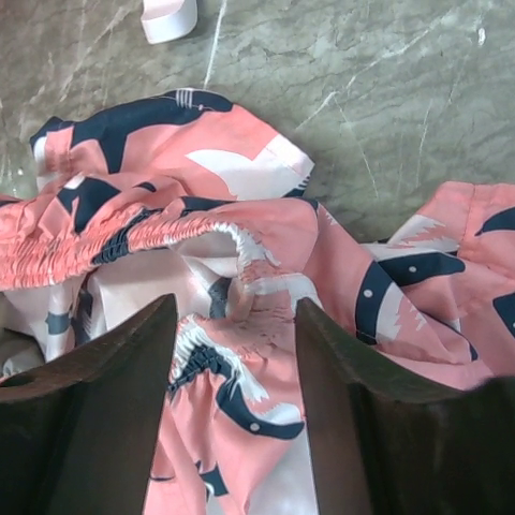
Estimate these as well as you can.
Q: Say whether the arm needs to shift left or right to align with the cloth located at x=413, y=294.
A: right
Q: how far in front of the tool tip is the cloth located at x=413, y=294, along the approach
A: 3.9 cm
